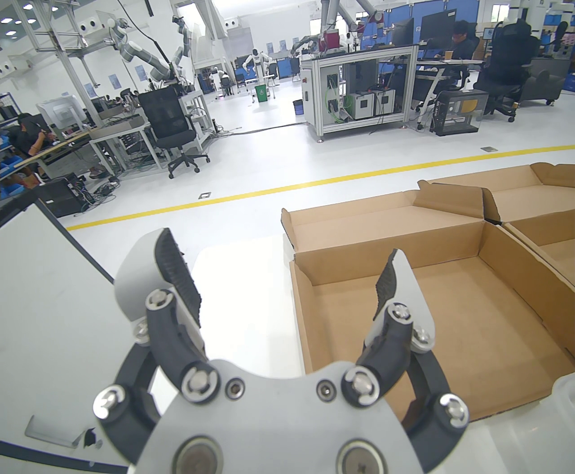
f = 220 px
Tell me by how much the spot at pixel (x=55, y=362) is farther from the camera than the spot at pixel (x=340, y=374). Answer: approximately 1.0 ft
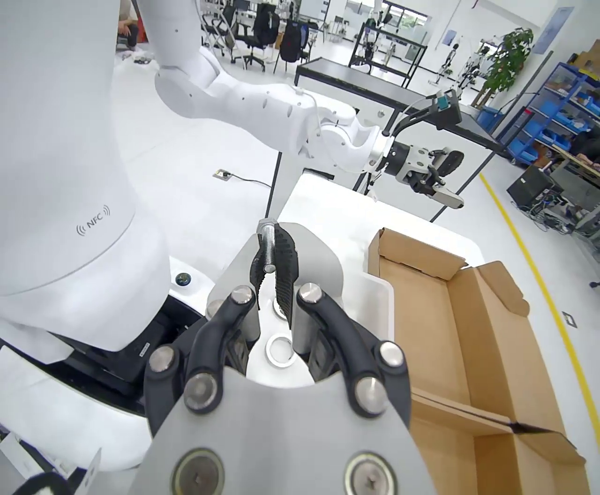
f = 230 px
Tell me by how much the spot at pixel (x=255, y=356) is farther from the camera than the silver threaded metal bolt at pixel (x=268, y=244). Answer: approximately 0.7 ft
